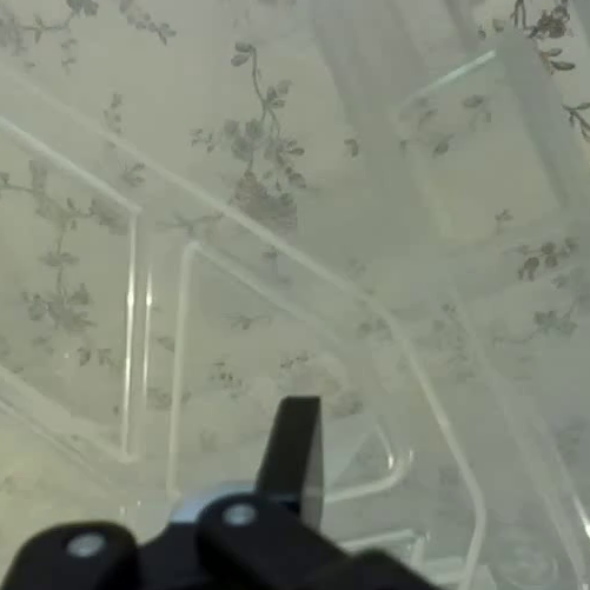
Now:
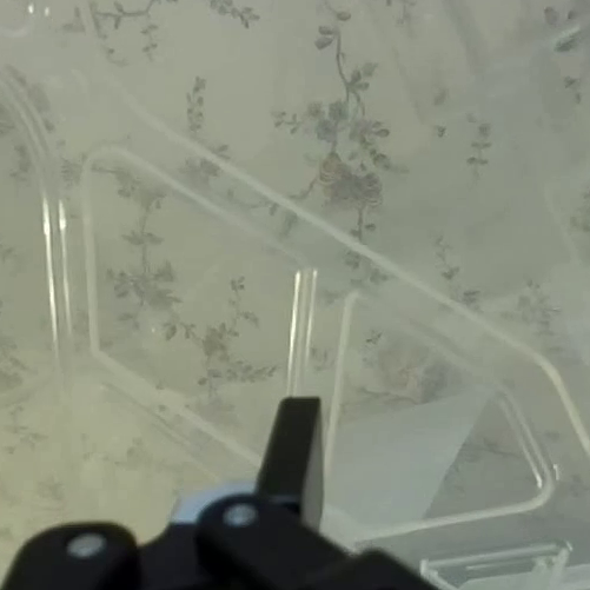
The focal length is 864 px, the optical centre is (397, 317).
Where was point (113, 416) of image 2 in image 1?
[25, 444]
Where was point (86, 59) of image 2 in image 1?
[5, 73]
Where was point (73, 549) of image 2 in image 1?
on the gripper
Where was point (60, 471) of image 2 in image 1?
out of view
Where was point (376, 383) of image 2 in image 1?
hidden
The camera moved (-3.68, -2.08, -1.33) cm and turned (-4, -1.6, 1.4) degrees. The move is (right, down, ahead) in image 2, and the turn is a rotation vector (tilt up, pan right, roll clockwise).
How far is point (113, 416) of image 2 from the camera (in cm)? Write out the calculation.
Match in image 1: (25, 444)
Lens distortion: small
With the camera's turn undone = (25, 444) rotated by (4, 1.6, -1.4) degrees = (59, 390)
Disparity in x = 59 - 113 = -54 px
Pixels from centre = 59 - 397 = -338 px
Depth = (focal length · move right - pixels from centre · move ahead) / disparity = (864 · (-3.68) - (-338) · (-1.33)) / (-54) = (-3179.52 - 449.54) / (-54) = -3629.06 / (-54) = 67.2 cm
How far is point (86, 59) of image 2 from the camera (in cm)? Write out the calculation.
Match in image 1: (5, 73)
Lens distortion: small
With the camera's turn undone = (5, 73) rotated by (4, 1.6, -1.4) degrees = (19, 20)
Disparity in x = 19 - 86 = -67 px
Pixels from centre = 19 - 397 = -378 px
Depth = (focal length · move right - pixels from centre · move ahead) / disparity = (864 · (-3.68) - (-378) · (-1.33)) / (-67) = (-3179.52 - 502.74) / (-67) = -3682.26 / (-67) = 55.0 cm
